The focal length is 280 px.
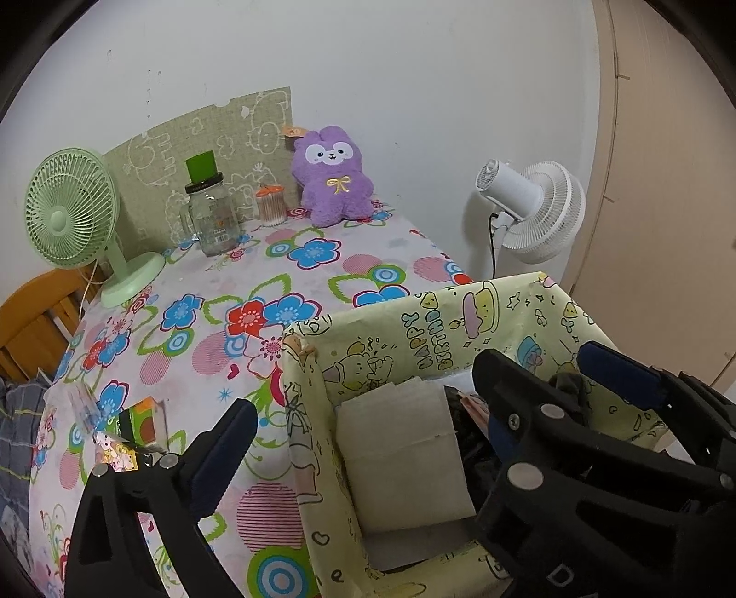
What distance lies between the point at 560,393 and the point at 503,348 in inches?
6.50

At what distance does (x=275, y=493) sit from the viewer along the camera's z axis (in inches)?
6.79

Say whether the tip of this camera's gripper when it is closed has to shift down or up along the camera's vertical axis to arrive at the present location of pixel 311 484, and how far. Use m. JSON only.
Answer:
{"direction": "down", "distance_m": 0.028}

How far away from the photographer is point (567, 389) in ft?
0.475

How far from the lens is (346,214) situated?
0.486 m

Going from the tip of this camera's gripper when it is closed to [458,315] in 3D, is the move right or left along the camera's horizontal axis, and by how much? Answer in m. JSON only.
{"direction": "right", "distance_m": 0.059}

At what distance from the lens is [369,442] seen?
0.152 m

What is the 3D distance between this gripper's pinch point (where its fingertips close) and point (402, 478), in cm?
5.5

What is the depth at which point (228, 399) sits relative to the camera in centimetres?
23.4

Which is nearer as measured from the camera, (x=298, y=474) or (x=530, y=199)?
(x=298, y=474)

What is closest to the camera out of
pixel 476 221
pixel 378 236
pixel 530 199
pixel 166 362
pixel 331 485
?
pixel 331 485

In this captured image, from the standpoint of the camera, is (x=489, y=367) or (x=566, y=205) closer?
(x=489, y=367)

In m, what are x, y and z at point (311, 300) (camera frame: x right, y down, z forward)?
(-0.071, -0.025, 0.331)

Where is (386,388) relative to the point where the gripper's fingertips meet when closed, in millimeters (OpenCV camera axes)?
(9, 7, 42)

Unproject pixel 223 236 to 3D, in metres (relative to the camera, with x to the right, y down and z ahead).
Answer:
(-0.256, -0.147, 0.429)

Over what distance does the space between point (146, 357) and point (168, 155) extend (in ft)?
1.391

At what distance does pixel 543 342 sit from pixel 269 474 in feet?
0.767

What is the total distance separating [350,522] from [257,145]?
0.620 metres

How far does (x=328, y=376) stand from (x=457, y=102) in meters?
0.708

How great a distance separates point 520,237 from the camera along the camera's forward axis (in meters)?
0.598

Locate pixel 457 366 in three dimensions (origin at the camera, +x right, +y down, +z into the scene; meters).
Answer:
(0.068, 0.036, 0.215)

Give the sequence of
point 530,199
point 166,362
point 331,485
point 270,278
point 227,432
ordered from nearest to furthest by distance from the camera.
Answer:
point 227,432
point 331,485
point 166,362
point 270,278
point 530,199

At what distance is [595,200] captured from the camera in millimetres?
753

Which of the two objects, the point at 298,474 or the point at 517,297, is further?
the point at 517,297

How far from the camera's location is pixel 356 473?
0.479 feet

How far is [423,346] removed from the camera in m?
0.190

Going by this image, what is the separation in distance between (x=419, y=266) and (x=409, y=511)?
0.306m
